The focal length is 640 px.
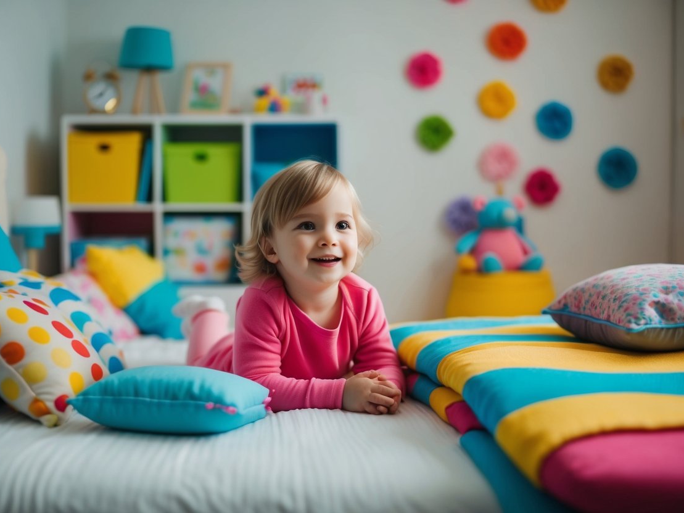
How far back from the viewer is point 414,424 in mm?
1145

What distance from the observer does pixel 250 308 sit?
1.32m

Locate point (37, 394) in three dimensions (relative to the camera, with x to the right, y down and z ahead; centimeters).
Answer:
(-54, 24, 112)

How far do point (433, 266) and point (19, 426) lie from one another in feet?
8.03

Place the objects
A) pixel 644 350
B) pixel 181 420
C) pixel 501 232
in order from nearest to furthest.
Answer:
1. pixel 181 420
2. pixel 644 350
3. pixel 501 232

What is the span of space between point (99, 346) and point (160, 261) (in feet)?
4.83

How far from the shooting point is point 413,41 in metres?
3.22

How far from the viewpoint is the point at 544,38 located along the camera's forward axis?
325 cm

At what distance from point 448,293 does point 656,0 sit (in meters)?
1.82

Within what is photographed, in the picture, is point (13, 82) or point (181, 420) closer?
point (181, 420)

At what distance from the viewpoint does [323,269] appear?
130 centimetres

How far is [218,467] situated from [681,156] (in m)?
3.09

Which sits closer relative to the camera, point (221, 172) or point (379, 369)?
point (379, 369)

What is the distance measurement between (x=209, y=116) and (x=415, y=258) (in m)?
1.24

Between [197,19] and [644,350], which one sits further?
[197,19]

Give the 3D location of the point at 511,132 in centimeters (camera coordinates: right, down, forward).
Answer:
(87, -64, 327)

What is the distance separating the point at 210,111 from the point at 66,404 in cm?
218

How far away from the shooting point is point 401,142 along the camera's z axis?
128 inches

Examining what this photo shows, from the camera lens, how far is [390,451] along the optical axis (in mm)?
976

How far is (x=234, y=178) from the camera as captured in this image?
116 inches

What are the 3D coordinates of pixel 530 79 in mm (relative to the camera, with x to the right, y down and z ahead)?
(963, -902, 3263)

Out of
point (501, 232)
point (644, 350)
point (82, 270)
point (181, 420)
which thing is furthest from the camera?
point (501, 232)

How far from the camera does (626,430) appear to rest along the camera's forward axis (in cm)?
84
